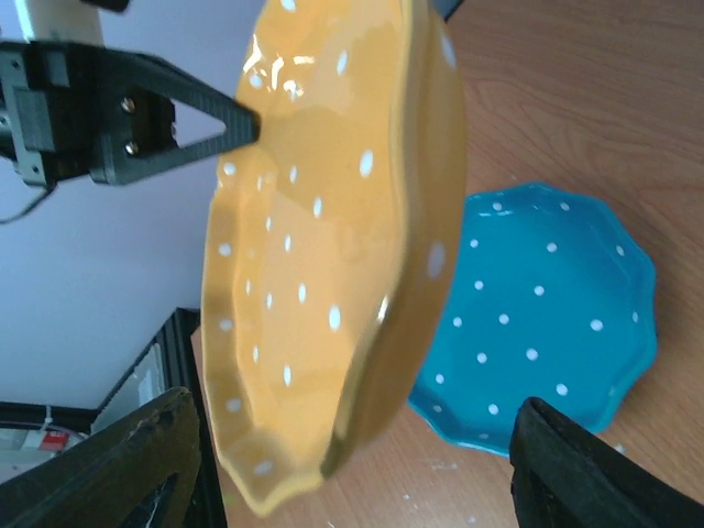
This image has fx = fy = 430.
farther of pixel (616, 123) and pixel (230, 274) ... pixel (616, 123)
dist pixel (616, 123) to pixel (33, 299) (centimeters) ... 72.4
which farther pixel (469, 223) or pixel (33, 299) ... pixel (33, 299)
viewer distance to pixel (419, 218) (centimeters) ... 7.8
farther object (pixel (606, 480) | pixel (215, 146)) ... pixel (215, 146)
